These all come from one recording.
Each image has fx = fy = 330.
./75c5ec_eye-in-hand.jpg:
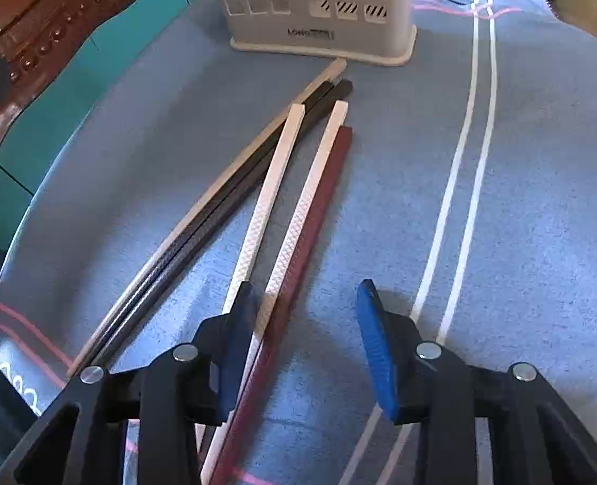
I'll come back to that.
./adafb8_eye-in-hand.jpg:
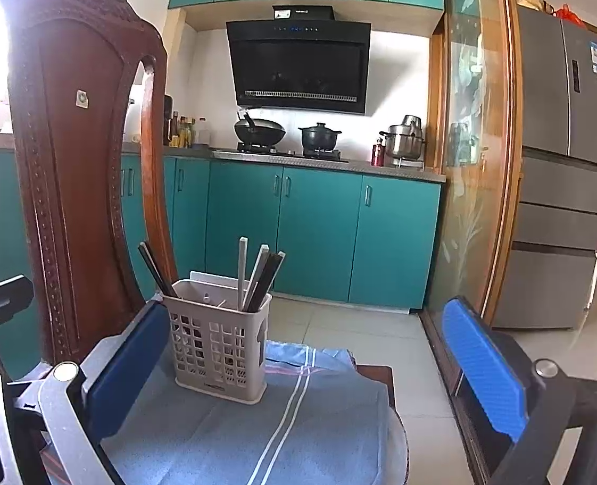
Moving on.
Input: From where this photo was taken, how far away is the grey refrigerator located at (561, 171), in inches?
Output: 48.1 inches.
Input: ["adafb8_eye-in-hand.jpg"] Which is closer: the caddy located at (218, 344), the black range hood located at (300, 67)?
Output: The caddy.
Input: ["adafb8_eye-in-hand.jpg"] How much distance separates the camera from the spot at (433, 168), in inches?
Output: 71.1 inches.
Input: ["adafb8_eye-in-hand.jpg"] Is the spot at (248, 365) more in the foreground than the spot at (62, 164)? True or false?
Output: False.
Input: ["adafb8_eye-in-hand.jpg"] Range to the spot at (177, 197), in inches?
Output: 56.7 inches.
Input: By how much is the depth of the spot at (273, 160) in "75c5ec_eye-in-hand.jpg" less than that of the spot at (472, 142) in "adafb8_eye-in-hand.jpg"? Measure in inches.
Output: 39.7 inches.
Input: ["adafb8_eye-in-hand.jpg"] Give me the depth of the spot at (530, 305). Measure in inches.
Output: 54.2 inches.
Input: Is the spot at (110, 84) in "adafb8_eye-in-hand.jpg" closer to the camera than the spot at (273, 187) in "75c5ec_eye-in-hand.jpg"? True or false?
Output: False.
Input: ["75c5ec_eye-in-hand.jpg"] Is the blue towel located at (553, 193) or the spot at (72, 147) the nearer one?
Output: The blue towel located at (553, 193).
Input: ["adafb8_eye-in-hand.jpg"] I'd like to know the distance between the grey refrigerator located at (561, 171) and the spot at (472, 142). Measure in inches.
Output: 23.8 inches.
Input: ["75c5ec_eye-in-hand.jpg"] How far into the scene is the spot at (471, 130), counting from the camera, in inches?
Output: 5.8 inches.
